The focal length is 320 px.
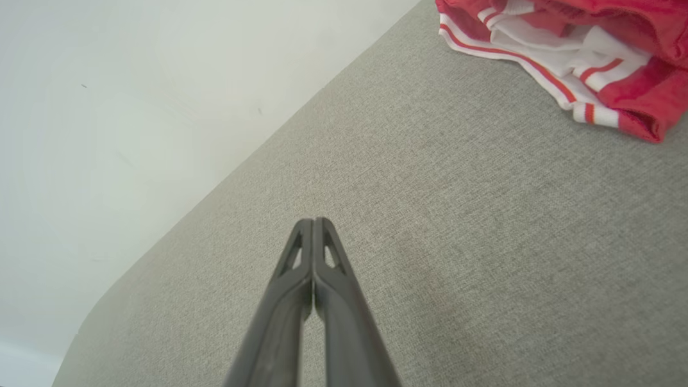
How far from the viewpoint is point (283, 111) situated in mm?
615

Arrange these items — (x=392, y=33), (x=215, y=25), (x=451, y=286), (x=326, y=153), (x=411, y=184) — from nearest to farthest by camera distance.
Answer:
(x=451, y=286), (x=411, y=184), (x=326, y=153), (x=392, y=33), (x=215, y=25)

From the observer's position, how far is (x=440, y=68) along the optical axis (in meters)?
0.26

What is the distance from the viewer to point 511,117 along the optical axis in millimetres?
188

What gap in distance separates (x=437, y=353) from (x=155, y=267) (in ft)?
1.33

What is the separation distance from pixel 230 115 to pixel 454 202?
531 mm

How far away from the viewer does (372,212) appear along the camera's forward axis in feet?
0.69

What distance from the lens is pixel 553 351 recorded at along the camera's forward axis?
120 millimetres

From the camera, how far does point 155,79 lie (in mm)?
545

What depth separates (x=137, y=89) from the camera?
54.7cm

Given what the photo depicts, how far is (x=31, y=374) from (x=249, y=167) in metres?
1.29

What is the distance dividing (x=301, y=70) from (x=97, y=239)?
0.62 metres

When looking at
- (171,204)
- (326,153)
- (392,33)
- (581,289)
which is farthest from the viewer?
(171,204)

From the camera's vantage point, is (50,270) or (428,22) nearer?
(428,22)

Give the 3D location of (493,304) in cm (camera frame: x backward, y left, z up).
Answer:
(-14.1, -6.7, -5.0)

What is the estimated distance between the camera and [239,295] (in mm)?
245

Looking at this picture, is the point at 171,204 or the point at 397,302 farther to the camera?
the point at 171,204

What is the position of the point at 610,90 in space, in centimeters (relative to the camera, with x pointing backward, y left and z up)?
(-14.7, -11.8, 4.6)

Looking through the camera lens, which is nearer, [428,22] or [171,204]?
[428,22]

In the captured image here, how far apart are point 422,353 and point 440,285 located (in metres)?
0.03

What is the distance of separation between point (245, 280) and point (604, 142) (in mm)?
245

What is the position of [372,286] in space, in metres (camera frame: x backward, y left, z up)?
(-0.180, -0.016, -0.054)

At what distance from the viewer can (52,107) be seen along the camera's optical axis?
1.754 feet
